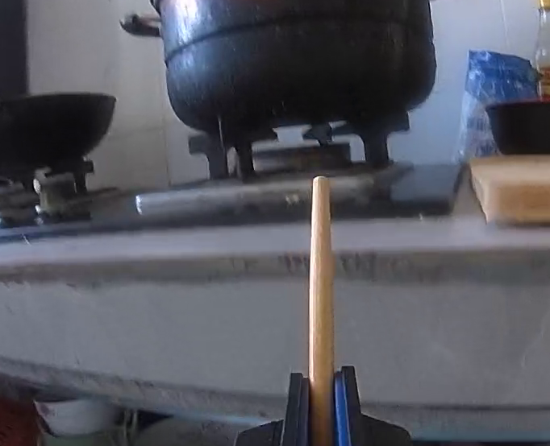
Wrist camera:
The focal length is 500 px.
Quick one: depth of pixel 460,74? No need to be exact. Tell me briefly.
About 673 mm from the camera.
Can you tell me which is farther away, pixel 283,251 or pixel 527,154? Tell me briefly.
It would be pixel 527,154.
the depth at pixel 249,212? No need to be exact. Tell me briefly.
About 316 mm from the camera.
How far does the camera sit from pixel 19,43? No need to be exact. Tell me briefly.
The camera is 984 mm from pixel 19,43.
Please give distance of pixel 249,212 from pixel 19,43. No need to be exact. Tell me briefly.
Around 975 mm, point to point.
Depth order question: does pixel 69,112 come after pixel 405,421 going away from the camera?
Yep.
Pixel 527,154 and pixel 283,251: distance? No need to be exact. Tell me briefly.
Around 394 mm.
